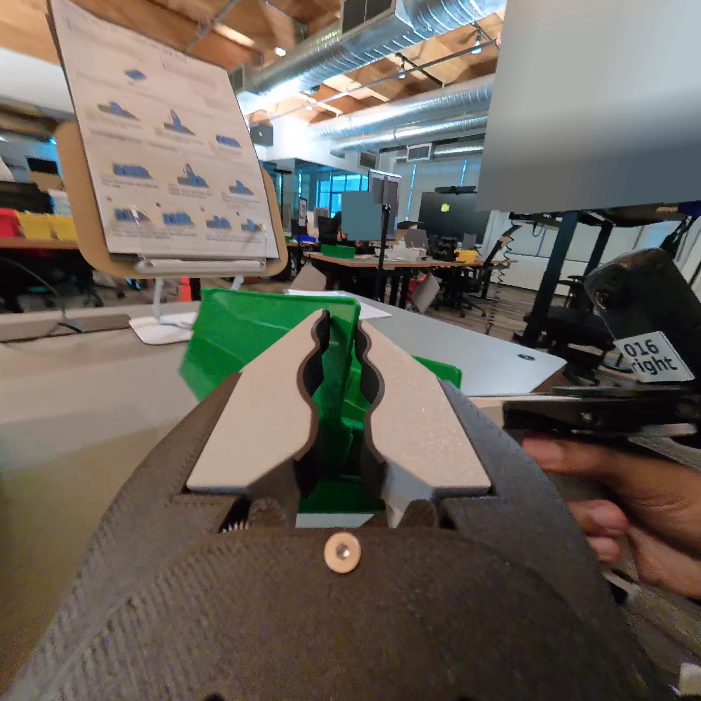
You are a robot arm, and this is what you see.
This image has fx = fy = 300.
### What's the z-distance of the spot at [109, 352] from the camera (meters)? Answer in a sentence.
By my estimate, the spot at [109, 352] is 0.48 m from the camera.

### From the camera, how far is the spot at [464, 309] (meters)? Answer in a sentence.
The spot at [464, 309] lies at roughly 4.50 m from the camera.

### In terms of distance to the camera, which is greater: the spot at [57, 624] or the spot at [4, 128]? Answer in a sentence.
Comparing how far the spot at [57, 624] and the spot at [4, 128] are from the camera, the farther is the spot at [4, 128].

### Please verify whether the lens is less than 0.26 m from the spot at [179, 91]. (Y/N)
N

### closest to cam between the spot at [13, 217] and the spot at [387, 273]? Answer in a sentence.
In this photo, of the spot at [13, 217] and the spot at [387, 273], the one closer to the camera is the spot at [13, 217].

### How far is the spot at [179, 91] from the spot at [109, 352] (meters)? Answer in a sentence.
The distance from the spot at [179, 91] to the spot at [109, 352] is 0.49 m.

